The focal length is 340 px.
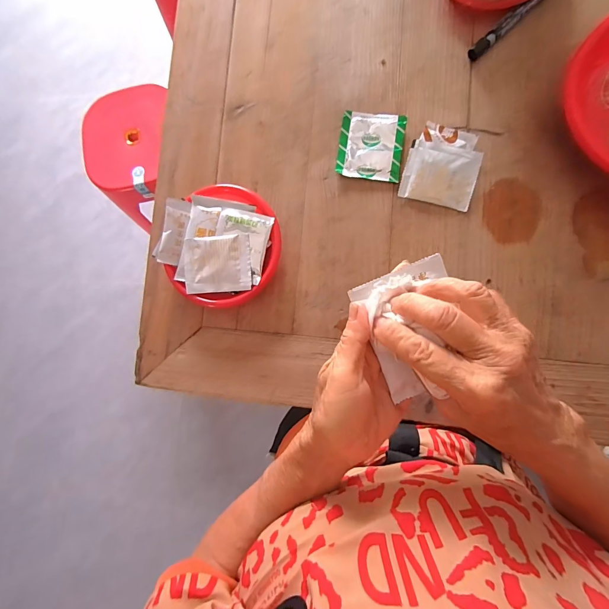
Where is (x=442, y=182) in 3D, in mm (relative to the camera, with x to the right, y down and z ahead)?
(153, -135, 377)

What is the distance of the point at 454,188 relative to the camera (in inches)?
14.84

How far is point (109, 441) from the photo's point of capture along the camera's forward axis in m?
1.29

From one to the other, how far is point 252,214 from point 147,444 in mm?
1234

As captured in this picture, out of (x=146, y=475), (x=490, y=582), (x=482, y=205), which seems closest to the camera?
(x=490, y=582)

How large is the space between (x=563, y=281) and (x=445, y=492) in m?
0.26

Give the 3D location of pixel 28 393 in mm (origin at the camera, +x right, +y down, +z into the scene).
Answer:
(-1155, 371, 1419)

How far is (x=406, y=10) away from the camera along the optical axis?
40.9 centimetres

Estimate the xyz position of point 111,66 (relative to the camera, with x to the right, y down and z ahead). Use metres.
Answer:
(-0.864, -1.063, 1.514)

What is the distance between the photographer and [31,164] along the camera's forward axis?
4.824ft

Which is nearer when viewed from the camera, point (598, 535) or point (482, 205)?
point (598, 535)

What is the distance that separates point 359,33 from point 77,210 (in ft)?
4.69

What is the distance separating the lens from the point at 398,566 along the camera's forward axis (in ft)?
0.70

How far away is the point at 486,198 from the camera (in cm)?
37.7

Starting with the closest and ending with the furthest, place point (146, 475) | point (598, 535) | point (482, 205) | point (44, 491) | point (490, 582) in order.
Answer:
point (490, 582)
point (598, 535)
point (482, 205)
point (146, 475)
point (44, 491)

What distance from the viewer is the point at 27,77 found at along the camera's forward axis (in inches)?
57.33

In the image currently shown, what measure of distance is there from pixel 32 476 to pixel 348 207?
180.6cm

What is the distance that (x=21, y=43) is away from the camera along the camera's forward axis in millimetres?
1448

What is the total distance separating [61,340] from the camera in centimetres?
141.6

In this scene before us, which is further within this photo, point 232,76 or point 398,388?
point 232,76

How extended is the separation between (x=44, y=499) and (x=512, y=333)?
1978 millimetres

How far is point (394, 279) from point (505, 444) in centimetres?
12.7

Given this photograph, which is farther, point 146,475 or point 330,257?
point 146,475
